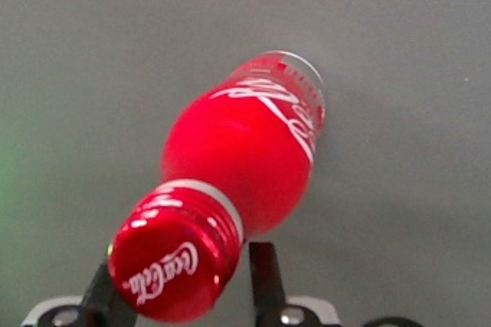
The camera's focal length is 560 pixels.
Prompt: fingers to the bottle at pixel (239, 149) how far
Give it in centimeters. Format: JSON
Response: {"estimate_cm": 3.8}

